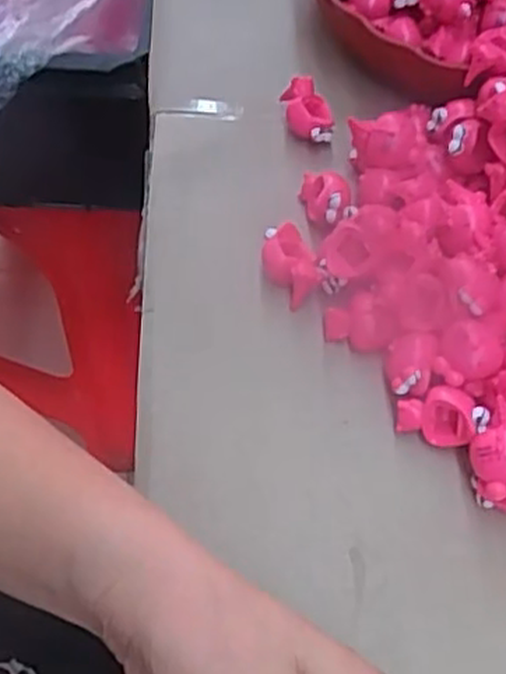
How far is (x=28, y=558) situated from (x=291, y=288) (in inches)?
6.50

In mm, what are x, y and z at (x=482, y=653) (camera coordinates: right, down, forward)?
(84, 116, 296)

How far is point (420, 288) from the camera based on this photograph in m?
0.351

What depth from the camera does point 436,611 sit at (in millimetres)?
304

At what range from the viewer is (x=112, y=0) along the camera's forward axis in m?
0.663

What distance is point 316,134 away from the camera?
16.94 inches

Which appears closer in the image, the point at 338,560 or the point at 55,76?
the point at 338,560

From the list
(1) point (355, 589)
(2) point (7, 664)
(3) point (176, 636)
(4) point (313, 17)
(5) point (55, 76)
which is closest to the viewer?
(3) point (176, 636)

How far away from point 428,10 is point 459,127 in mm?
70

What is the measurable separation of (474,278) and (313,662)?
17.8cm

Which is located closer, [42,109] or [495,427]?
[495,427]

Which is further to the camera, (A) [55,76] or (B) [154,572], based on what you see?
(A) [55,76]

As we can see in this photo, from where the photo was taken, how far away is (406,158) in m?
0.396

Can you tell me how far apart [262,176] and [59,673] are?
0.929 feet

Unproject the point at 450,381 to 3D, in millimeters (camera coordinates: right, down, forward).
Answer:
(81, 18, 333)

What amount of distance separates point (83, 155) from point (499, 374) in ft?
1.548

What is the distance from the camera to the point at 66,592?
26.6 centimetres

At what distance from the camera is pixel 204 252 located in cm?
39.9

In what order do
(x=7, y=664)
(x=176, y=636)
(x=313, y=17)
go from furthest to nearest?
(x=313, y=17)
(x=7, y=664)
(x=176, y=636)

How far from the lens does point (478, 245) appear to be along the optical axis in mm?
364

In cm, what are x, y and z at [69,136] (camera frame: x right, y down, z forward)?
(-15.2, -16.6, 67.5)

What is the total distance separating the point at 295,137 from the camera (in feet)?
1.440
